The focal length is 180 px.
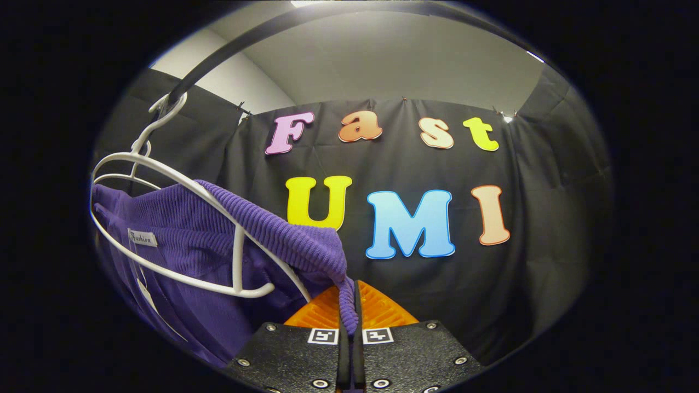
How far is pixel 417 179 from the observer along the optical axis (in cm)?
73.9

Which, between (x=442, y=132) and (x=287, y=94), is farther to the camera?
(x=287, y=94)

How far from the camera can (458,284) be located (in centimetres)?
53.3

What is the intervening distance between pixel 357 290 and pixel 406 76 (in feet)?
8.44

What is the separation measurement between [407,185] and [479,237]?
0.42 meters

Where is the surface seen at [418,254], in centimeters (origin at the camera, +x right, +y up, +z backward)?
(27.2, -26.1, -62.2)

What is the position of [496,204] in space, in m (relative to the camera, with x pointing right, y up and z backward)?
(0.669, -0.039, -0.596)

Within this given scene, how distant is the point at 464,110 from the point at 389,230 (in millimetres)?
989

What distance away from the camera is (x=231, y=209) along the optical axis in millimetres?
95

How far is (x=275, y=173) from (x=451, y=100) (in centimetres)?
274.8

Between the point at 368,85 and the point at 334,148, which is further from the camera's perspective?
the point at 368,85

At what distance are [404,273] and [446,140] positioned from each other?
0.76 meters

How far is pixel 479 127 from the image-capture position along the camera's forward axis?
29.70 inches

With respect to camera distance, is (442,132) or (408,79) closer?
(442,132)

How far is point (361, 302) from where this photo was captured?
0.337 ft

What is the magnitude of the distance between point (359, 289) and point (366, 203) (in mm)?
634

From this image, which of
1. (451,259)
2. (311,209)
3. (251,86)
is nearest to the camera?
(451,259)

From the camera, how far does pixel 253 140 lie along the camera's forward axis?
0.97m

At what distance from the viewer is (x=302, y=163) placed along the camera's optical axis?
2.899ft

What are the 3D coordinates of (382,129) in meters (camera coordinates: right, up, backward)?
(0.178, 0.411, -0.873)

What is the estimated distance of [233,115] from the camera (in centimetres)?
99.7

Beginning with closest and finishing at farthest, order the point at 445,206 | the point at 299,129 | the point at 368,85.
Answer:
the point at 445,206 < the point at 299,129 < the point at 368,85

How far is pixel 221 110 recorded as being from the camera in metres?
0.88
